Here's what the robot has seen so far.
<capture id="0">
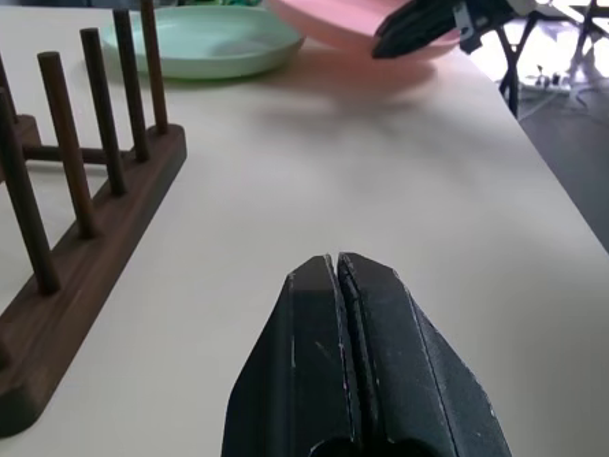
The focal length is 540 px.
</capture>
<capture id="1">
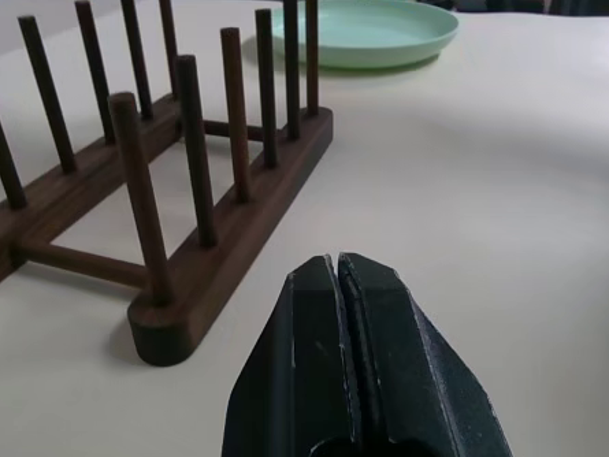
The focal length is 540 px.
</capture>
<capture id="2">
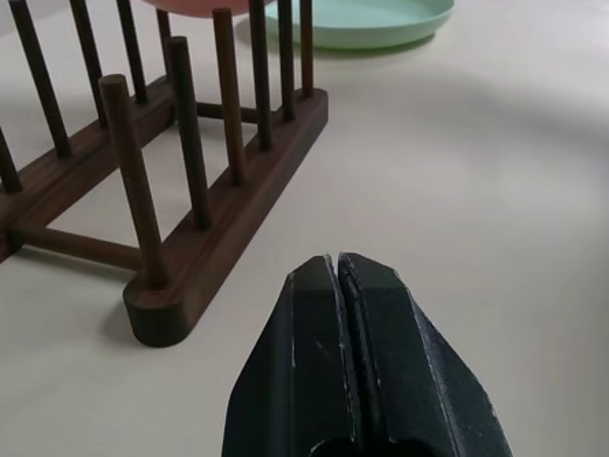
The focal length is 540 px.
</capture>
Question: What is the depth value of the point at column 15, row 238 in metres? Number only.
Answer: 0.237

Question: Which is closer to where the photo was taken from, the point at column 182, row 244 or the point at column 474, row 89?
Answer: point at column 182, row 244

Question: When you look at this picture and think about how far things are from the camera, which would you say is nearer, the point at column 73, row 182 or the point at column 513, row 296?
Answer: point at column 513, row 296

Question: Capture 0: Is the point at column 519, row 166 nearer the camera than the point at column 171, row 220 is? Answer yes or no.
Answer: No.

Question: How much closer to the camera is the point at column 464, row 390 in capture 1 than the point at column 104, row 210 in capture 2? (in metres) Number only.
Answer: 0.202

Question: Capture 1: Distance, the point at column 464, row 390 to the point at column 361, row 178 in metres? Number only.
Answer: 0.248

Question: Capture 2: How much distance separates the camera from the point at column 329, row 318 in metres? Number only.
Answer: 0.076

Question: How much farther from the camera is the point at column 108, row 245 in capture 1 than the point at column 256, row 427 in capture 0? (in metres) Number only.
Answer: 0.191

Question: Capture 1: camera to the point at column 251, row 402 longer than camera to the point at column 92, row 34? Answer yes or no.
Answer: No.

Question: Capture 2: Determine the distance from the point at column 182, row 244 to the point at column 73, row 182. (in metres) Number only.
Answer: 0.095

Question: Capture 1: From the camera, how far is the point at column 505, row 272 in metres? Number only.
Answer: 0.238

